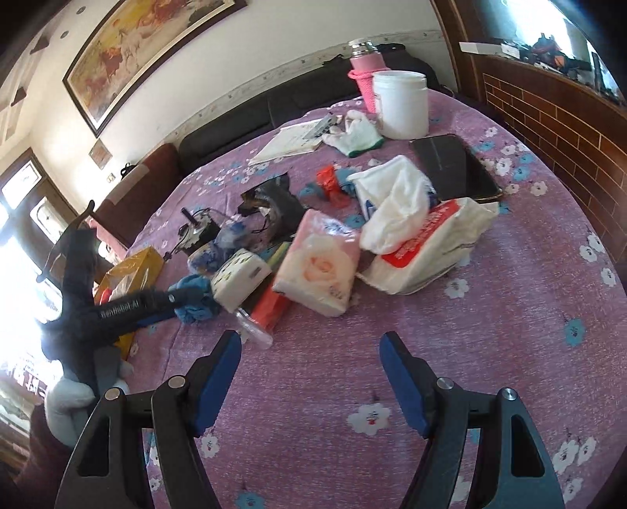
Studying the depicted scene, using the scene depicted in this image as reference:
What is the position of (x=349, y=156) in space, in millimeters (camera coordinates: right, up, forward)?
(59, 168, 326)

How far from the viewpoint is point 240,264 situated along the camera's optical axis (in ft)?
0.67

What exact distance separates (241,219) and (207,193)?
0.777 ft

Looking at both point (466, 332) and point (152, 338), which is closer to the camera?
point (466, 332)

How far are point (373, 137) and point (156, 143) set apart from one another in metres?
2.18

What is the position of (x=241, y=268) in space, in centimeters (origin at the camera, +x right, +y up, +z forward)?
(-5.8, 0.1, 19.9)

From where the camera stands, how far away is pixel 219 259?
254mm

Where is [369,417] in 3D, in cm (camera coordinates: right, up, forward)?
(3.8, -9.4, 12.9)

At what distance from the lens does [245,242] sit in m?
0.27

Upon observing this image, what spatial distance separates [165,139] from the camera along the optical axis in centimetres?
159.7

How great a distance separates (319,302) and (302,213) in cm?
11.7

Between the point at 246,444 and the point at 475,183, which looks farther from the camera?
the point at 475,183

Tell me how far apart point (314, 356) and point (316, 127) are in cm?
44.0

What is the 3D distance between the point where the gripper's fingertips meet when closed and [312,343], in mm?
55

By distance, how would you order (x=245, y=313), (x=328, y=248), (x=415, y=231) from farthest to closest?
(x=245, y=313) → (x=328, y=248) → (x=415, y=231)

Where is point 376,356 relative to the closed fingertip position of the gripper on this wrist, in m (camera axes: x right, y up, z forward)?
(0.045, -0.023, 0.025)

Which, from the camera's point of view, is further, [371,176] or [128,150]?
[128,150]

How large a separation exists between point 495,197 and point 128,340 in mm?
507

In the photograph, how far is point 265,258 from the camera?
26.8 cm

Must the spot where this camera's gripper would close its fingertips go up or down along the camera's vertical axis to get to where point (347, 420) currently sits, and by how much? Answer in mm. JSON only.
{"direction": "down", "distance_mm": 61}

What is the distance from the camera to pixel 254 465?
0.423 feet

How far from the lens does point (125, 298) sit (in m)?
0.15

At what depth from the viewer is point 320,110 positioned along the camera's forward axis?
55.7 centimetres

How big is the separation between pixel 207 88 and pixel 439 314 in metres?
2.00

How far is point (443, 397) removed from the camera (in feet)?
0.20

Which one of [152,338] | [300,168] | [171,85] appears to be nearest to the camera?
[152,338]

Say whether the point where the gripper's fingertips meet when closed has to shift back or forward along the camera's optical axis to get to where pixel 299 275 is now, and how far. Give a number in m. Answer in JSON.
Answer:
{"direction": "forward", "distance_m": 0.042}
